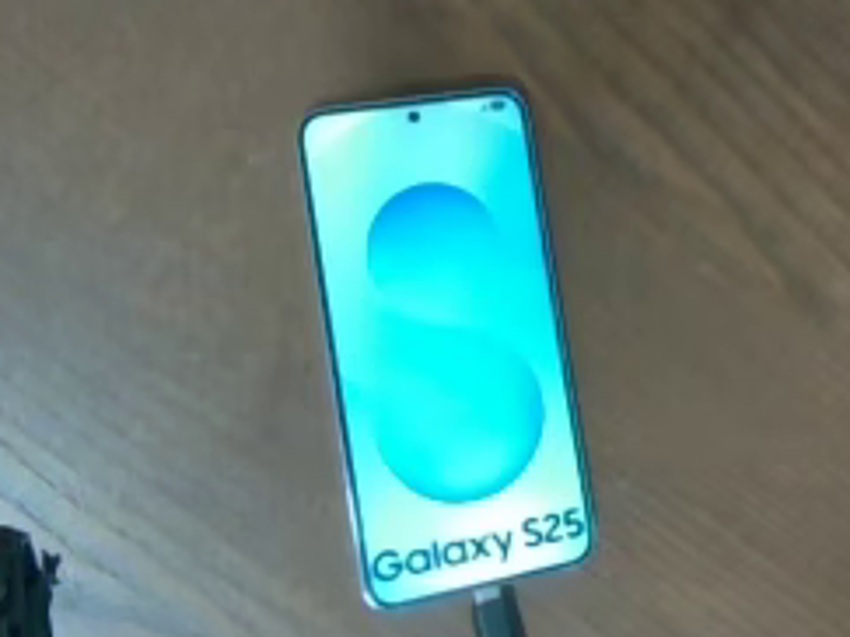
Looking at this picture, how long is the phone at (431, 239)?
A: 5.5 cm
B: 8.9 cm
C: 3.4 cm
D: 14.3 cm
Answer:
D: 14.3 cm
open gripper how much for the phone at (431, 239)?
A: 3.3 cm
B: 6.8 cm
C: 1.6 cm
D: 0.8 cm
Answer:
B: 6.8 cm
